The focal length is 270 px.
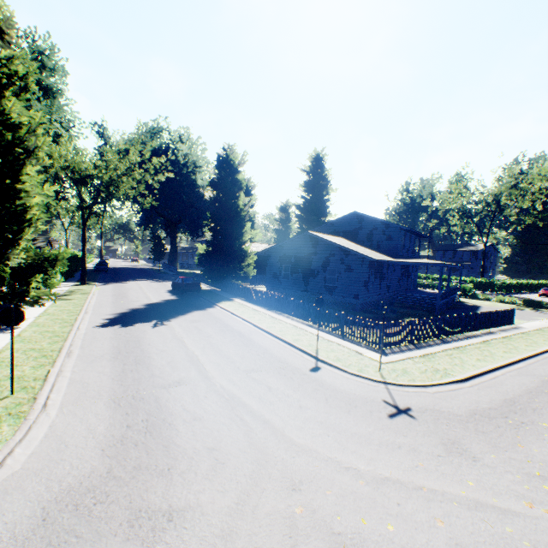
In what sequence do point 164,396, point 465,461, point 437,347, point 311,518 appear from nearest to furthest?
1. point 311,518
2. point 465,461
3. point 164,396
4. point 437,347

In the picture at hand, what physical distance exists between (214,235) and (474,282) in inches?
1974

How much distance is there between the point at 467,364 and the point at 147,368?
41.0 feet

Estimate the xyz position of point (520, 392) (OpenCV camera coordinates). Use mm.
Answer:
(8275, 3987, 9211)

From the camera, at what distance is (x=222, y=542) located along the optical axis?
152 inches

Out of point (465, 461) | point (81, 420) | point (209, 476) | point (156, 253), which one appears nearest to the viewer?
point (209, 476)

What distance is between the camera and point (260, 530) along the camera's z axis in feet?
13.3

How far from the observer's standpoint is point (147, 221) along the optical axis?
220ft

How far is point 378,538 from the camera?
13.3 ft

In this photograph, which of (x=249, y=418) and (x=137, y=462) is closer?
(x=137, y=462)

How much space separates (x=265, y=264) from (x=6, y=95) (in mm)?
37293

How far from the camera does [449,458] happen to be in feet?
19.0

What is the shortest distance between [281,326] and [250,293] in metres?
9.48

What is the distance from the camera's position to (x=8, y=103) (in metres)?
12.3

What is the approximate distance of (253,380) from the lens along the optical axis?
900 cm

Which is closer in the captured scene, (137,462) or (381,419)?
(137,462)

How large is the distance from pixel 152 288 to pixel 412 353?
2698 cm

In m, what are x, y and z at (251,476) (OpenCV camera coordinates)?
(-0.42, 3.72, 5.04)

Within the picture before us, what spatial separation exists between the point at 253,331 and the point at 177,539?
11122 mm

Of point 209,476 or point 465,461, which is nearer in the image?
point 209,476

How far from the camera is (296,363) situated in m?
10.7

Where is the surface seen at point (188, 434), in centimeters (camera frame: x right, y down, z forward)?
(-190, 358, 611)

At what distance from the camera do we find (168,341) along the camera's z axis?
1254 centimetres
